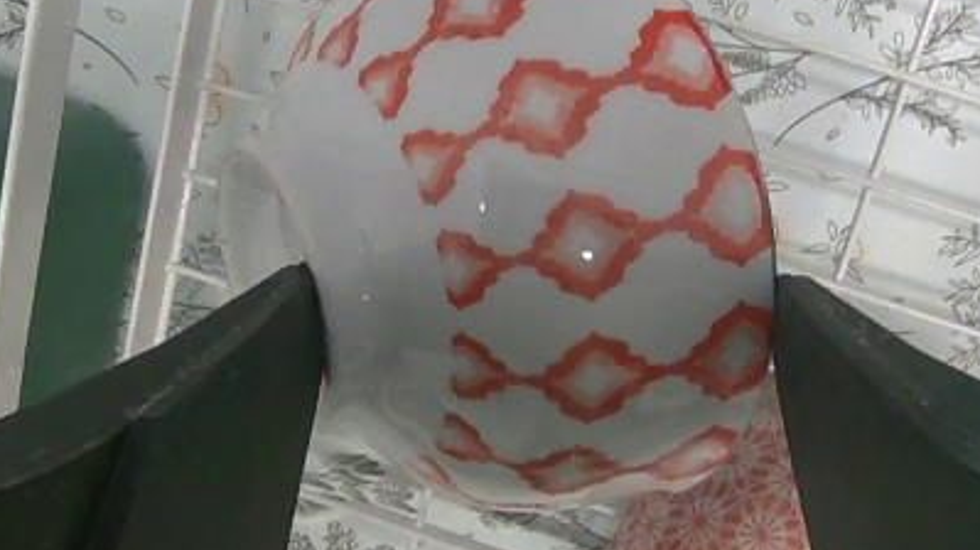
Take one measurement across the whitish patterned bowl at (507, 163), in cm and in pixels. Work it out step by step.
Actual size ≈ 7.3 cm
Edge pixels: (329, 379), (729, 77)
Apparent size = √((729 − 329)² + (379 − 77)²) = 501 px
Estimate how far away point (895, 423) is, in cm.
9.4
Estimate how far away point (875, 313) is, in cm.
28.2
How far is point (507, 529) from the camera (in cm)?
31.2
